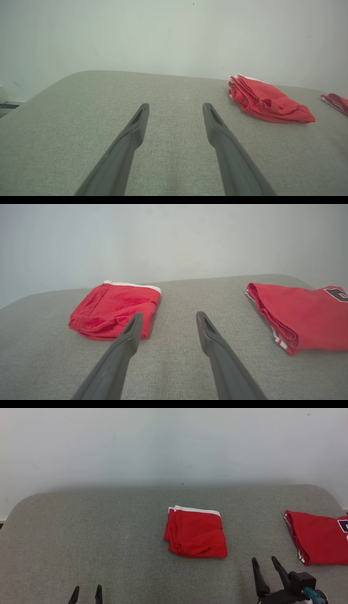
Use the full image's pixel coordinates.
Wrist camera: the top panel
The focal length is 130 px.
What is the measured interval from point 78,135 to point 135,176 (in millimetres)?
124

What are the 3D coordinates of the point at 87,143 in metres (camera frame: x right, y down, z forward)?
(-0.140, 0.065, 0.206)

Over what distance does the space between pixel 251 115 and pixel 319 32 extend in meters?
0.666

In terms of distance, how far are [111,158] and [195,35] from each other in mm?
610

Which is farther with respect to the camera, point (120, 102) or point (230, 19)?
point (230, 19)

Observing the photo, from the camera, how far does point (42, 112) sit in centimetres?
26.0

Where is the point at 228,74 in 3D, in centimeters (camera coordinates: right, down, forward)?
(26.9, -14.4, 66.0)

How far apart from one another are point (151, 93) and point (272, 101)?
264 millimetres

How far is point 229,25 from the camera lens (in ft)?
1.809

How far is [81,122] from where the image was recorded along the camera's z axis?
0.787 feet

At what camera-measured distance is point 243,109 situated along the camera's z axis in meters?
0.291

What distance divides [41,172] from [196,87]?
0.357 meters

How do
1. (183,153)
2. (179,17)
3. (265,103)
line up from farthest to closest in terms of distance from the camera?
(179,17), (265,103), (183,153)

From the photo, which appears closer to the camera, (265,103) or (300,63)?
(265,103)

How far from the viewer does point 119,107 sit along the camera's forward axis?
0.280 m

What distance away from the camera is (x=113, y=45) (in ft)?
1.898

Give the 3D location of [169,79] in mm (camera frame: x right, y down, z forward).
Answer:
(-17, -76, 428)

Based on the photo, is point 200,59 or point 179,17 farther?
point 200,59

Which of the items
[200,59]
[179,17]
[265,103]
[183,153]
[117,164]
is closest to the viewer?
[117,164]

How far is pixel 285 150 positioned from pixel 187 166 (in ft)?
0.599

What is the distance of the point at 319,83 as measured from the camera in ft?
2.286

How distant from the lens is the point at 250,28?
1.829ft

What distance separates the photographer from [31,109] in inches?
10.63
